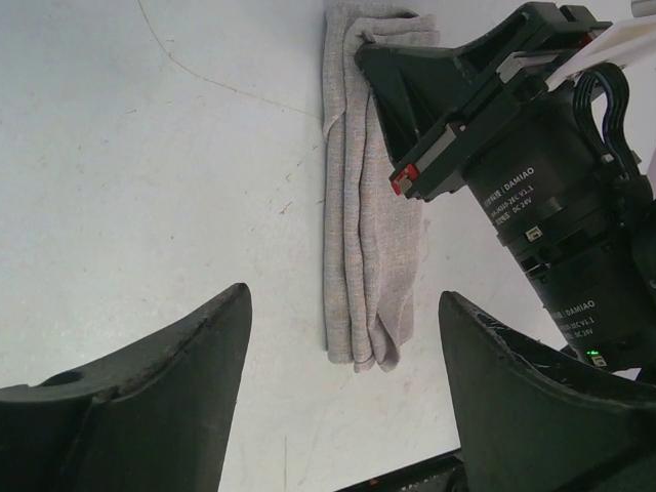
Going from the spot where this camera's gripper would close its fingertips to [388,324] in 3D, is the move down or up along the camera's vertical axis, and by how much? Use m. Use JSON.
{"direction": "down", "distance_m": 0.044}

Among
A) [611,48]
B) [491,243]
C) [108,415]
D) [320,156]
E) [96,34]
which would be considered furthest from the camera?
[491,243]

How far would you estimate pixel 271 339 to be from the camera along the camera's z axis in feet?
1.023

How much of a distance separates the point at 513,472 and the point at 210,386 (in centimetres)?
6.9

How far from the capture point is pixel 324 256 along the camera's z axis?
0.319m

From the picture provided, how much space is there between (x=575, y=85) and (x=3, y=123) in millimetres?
237

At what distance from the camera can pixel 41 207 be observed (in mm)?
203

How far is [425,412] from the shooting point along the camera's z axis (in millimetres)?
490

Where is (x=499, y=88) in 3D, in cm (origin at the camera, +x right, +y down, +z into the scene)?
(7.1, -6.5, 17.7)

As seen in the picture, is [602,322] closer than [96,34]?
Yes

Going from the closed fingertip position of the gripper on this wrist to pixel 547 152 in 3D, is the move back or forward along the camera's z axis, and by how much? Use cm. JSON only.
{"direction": "forward", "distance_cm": 2.4}

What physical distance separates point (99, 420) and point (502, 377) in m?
0.072

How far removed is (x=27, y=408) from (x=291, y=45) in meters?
0.249

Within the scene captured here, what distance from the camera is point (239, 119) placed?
0.820ft

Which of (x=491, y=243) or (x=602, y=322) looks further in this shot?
(x=491, y=243)

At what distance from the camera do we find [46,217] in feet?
0.671

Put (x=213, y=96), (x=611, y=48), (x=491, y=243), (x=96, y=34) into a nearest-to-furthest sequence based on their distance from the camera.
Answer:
(x=611, y=48)
(x=96, y=34)
(x=213, y=96)
(x=491, y=243)

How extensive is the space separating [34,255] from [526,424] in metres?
0.215

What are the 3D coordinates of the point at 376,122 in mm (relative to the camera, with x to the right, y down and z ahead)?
(33, -82, 291)

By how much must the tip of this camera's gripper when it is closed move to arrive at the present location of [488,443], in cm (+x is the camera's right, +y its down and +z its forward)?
(3.0, 2.6, -5.3)

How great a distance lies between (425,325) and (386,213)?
0.169m

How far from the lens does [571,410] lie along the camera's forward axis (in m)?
0.060

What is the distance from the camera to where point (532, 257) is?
0.605 feet

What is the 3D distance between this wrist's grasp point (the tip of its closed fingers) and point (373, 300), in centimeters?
17.7

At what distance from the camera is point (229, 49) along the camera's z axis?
0.235 metres

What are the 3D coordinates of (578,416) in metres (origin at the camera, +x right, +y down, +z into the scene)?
(0.034, 0.023, 0.058)

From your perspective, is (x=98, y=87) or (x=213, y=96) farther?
(x=213, y=96)
